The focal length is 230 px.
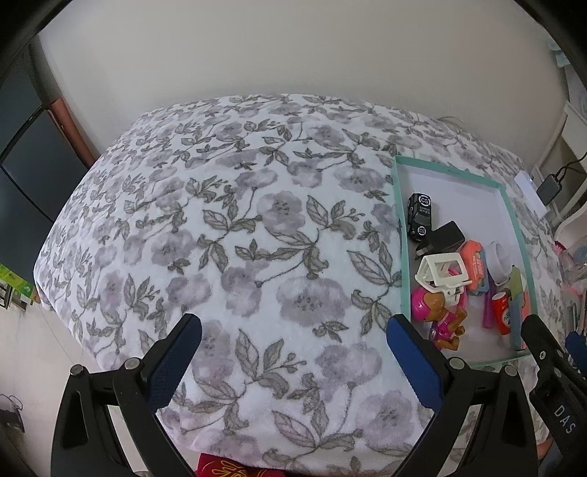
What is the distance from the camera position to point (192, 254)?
28.3cm

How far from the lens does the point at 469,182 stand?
0.955 feet

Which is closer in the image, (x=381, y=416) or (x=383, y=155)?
(x=381, y=416)

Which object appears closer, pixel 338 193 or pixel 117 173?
pixel 338 193

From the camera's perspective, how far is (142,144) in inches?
18.35

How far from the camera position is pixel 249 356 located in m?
0.22

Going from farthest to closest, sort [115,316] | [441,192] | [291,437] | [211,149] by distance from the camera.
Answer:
[211,149] > [441,192] > [115,316] > [291,437]

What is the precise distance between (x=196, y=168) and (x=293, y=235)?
0.23 m

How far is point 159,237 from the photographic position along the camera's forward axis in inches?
11.96

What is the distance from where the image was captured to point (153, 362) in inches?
2.63

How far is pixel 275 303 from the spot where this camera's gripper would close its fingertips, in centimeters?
11.8

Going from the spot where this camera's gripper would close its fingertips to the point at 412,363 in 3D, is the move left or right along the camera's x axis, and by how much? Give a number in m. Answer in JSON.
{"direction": "right", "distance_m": 0.053}

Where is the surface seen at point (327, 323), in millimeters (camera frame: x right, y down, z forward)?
(37, 75, 230)

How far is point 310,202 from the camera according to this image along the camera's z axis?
12.05 inches

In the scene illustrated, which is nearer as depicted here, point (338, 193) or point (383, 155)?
point (338, 193)

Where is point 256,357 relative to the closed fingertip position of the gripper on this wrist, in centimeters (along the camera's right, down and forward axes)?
(-3.8, 7.6, 8.7)

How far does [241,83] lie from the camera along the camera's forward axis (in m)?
0.50

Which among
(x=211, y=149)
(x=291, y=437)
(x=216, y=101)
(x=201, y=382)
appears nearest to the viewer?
(x=291, y=437)

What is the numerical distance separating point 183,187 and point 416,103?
56.9 cm

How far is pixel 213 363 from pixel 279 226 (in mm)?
187

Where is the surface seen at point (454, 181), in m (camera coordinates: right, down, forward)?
(0.279, -0.123, 0.300)

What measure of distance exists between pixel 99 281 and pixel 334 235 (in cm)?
38.8

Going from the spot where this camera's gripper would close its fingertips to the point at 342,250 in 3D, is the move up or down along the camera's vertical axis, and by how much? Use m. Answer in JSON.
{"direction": "up", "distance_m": 0.038}

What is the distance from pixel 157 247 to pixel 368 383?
1.079ft

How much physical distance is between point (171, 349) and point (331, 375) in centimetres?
17.6

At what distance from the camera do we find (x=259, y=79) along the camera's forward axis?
48.1 cm

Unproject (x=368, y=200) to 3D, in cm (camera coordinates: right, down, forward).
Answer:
(10.8, -7.4, 30.1)
